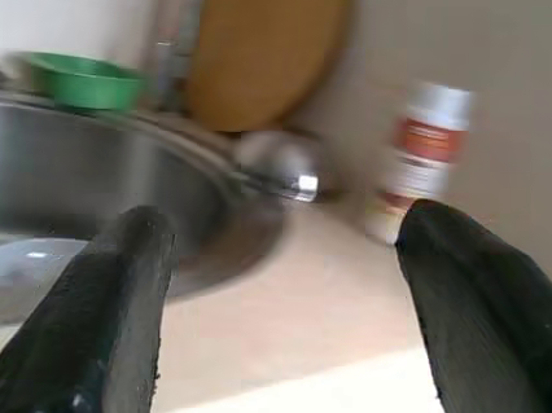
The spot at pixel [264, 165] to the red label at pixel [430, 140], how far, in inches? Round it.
6 inches
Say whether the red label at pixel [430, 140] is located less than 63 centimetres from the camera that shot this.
yes
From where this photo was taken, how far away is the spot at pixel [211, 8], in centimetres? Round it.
70 centimetres
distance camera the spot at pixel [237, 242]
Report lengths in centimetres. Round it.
37 centimetres
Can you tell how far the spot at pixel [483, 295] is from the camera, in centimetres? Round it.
7 centimetres
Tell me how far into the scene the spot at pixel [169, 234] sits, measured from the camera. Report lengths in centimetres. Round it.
10 centimetres
